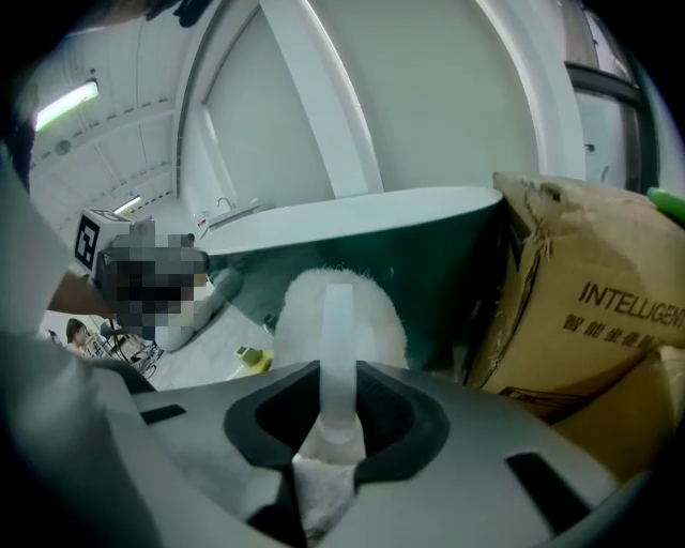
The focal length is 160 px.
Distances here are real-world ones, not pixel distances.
The segment joining point (x=320, y=170) and point (x=234, y=194) has a length of 133.2 centimeters.
The distance from point (x=280, y=212) to point (x=264, y=182) is 56.0 centimeters.
Comparing how far point (x=236, y=318) and point (x=234, y=194) are from the camera, the farther is point (x=234, y=194).
